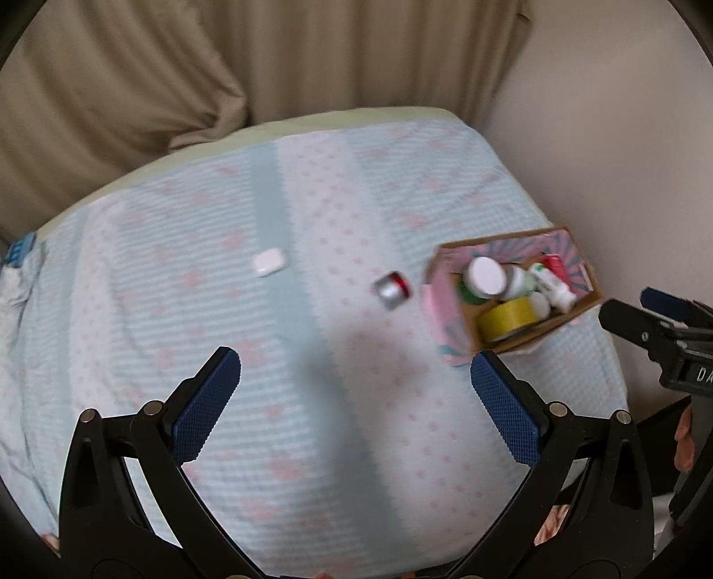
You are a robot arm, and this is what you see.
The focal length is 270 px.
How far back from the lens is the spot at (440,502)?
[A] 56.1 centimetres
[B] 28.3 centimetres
B
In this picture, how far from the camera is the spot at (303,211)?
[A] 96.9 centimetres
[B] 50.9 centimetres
B
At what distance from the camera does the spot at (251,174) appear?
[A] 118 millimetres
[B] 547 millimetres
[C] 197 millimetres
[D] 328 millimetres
B
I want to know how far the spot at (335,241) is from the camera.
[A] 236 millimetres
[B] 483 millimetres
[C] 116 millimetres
B
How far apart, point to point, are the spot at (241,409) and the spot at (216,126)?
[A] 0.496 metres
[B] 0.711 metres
B
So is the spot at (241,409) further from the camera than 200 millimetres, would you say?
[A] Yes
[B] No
A
